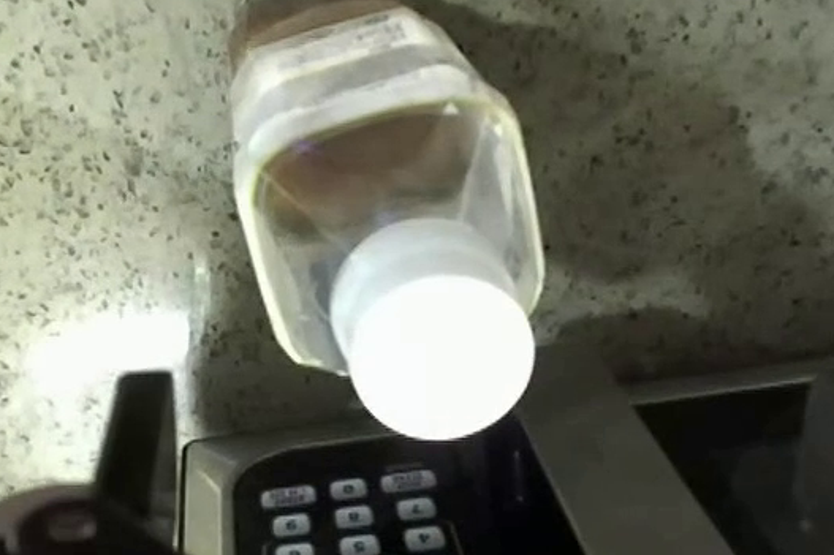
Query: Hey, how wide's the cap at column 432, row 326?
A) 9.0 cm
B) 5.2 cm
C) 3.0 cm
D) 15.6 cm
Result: C
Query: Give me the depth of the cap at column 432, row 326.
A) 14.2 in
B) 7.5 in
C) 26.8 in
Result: B
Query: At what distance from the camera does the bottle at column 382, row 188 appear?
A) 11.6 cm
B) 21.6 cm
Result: B
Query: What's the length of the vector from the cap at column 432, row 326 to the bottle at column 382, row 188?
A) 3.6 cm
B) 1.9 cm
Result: A
